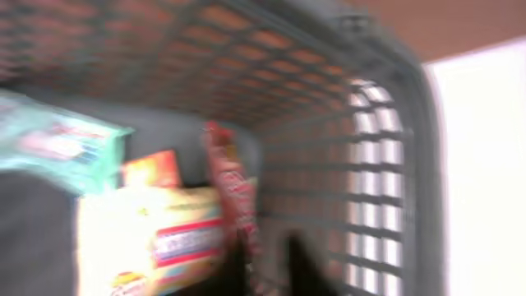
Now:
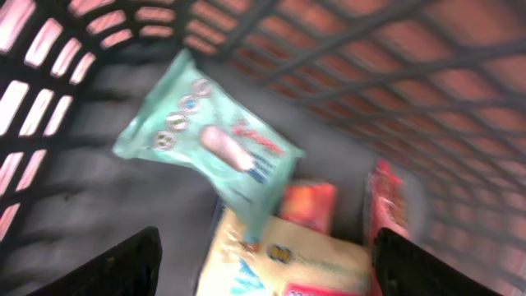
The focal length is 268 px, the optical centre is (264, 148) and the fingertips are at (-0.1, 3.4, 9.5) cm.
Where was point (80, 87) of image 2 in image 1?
out of view
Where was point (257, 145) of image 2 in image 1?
[79, 136]
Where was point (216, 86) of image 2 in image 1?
[22, 103]
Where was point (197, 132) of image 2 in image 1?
[13, 144]
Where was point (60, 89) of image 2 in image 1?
out of view
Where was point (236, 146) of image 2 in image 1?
[57, 142]
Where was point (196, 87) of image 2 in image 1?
out of view
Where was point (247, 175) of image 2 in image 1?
[79, 158]
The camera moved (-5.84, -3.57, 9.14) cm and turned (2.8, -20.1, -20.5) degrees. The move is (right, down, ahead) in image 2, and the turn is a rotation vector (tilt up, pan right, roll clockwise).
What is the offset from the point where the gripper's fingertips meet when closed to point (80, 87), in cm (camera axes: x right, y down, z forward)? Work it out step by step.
In image 1: out of view, so can't triangulate
Depth ≈ 16.6 cm
Right of the camera ≈ -11.6 cm
Down from the camera ≈ -3.8 cm
From the fingertips = (right, down, depth) - fingertips = (-11.6, -3.8, 16.6) - (-0.1, 3.4, 9.5) = (-11.5, -7.2, 7.1) cm
Between the fingers? no
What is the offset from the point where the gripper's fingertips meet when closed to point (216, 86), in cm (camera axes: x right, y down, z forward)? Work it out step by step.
In image 1: (22, 103)
Lens distortion: small
Without the rotation = (22, 103) rotated by (-2.8, 20.1, 20.5) degrees = (177, 73)
Parallax in x = 177 - 216 = -39 px
Pixels from centre = 177 - 264 = -87 px
Depth = (focal length · move right - pixels from centre · move ahead) / parallax = (268 · (-5.84) - (-87) · 9.14) / (-39) = (-1565.12 - (-795.18)) / (-39) = -769.94 / (-39) = 19.7 cm
Right of the camera = (x - centre x) · depth / focal length = (216 - 264) · 19.7 / 268 = -3.5 cm
Down from the camera = (y - centre y) · depth / focal length = (86 - 148) · 19.7 / 268 = -4.6 cm
From the fingertips = (right, down, depth) - fingertips = (-3.5, -4.6, 19.7) - (-0.1, 3.4, 9.5) = (-3.4, -8.0, 10.2) cm
Between the fingers? no
